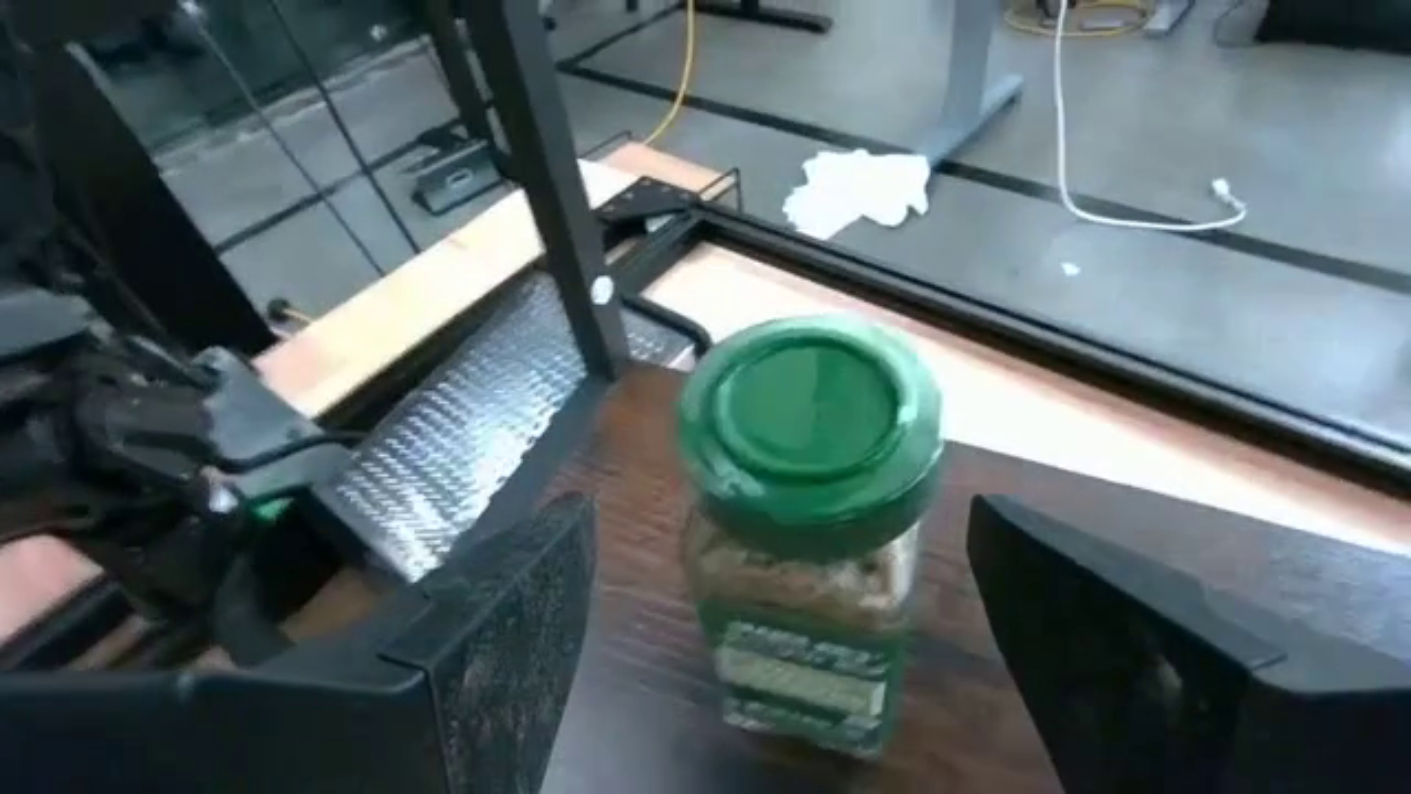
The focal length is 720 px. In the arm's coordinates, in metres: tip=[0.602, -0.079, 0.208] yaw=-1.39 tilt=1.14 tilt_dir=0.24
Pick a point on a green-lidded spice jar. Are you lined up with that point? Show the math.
Green-lidded spice jar: at (805, 530)
Spot straight below the gripper: (788, 524)
Gap right in the picture ≈ 0.003 m
Gap up in the picture ≈ -0.003 m
Picture right, in the arm's axes = (cos(yaw), sin(yaw)) = (cos(-1.39), sin(-1.39)) = (0.180, -0.984)
Picture up, in the arm's axes = (-sin(yaw), cos(yaw)) = (0.984, 0.180)
Move = gap right × picture right + gap up × picture up = 0.003 × (0.180, -0.984) + (-0.003) × (0.984, 0.180) = (-0.002, -0.003) m
New position = tip + move = (0.602, -0.079) + (-0.002, -0.003) = (0.600, -0.082) m
Length of the move = √((-0.002)² + (-0.003)²) = 0.004 m
Lined up (within 0.02 m)? 0.004 < 0.02, so yes
